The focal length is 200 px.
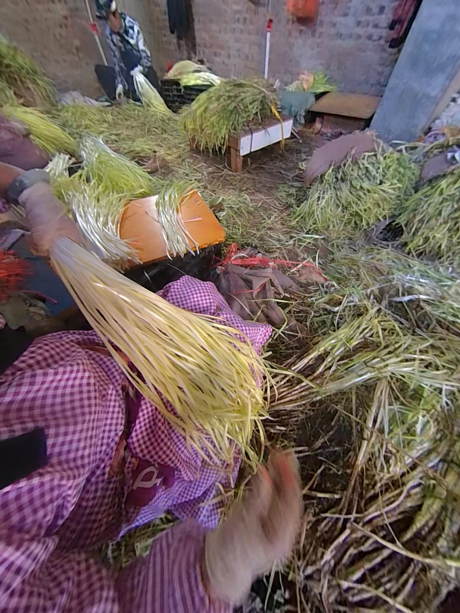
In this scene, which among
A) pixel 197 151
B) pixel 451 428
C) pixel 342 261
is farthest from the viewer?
pixel 197 151

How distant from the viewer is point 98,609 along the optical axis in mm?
200

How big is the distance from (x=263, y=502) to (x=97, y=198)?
3.453ft

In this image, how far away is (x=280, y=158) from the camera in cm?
174.3

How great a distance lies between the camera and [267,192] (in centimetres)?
149.0

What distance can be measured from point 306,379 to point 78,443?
1.694 feet

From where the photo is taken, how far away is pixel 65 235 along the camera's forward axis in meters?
0.356

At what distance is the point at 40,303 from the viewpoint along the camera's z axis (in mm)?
568

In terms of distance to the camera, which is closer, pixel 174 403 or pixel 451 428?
pixel 174 403

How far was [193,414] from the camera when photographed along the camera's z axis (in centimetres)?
40.6

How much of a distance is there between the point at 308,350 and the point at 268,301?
0.222m

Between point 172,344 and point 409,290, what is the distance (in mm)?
954

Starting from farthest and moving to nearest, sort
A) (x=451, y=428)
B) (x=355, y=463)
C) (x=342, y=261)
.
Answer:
(x=342, y=261) → (x=451, y=428) → (x=355, y=463)

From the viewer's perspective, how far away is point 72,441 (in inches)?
8.70

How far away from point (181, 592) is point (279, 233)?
50.69 inches

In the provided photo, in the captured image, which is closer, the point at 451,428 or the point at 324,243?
the point at 451,428

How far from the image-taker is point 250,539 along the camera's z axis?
0.219 metres

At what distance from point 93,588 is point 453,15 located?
114.40 inches

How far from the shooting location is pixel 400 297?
0.818 meters

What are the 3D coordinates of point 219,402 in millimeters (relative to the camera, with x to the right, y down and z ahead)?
(-21, 186, 396)

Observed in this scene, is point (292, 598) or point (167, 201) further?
point (167, 201)

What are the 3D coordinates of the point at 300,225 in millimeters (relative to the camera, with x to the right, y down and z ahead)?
(437, -502, 1258)

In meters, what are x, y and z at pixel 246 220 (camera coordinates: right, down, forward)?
(0.103, -0.551, 1.305)
